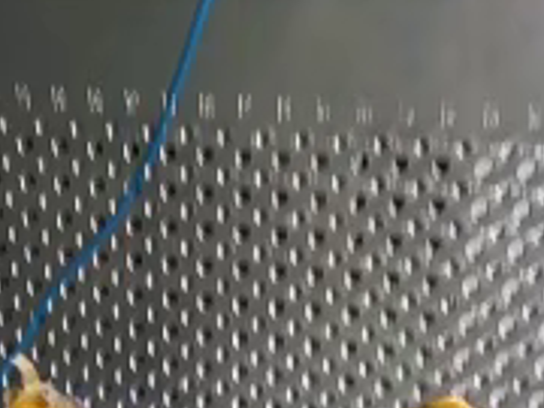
From the camera, how far is point (4,364)? Reply in plain English. Answer: 20.6 inches from the camera.
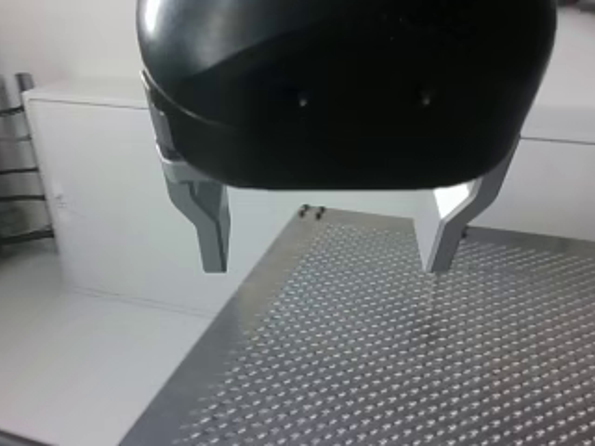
From the camera, how far is point (348,290)? Reply in plain English. Answer: 30.2 inches from the camera.
